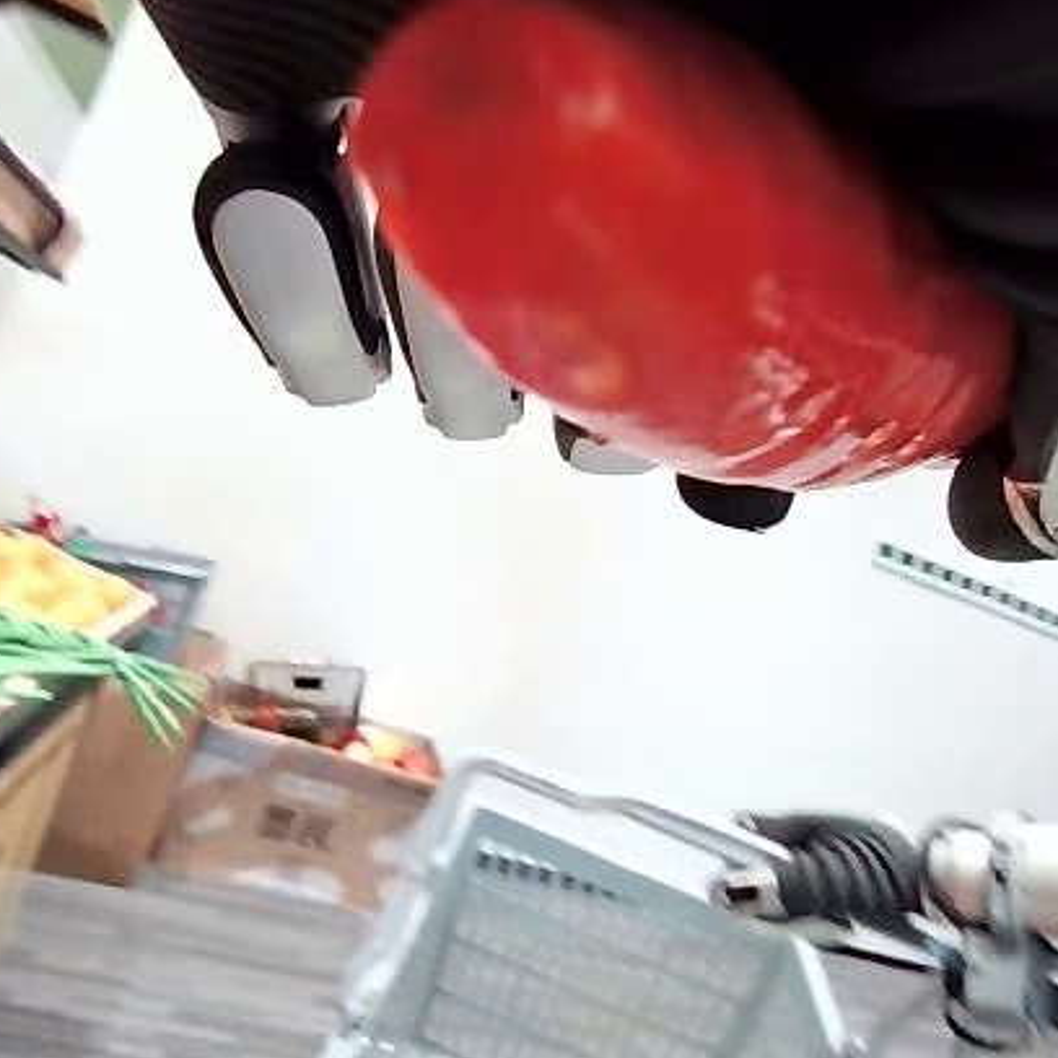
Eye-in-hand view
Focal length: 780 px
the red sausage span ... 58 mm
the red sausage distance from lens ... 55 mm
